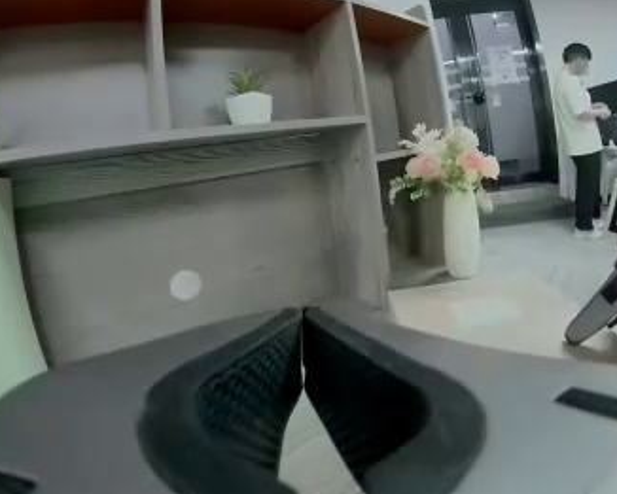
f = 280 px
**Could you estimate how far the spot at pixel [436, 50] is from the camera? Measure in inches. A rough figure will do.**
about 20 inches

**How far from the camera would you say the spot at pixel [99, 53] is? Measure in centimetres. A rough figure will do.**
about 29 centimetres

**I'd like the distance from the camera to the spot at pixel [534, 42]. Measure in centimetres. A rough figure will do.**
about 230 centimetres

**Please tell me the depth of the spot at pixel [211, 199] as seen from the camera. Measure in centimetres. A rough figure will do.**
about 44 centimetres

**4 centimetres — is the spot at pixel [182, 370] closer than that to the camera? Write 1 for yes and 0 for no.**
0

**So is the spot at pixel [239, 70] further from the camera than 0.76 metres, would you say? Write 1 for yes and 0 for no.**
0

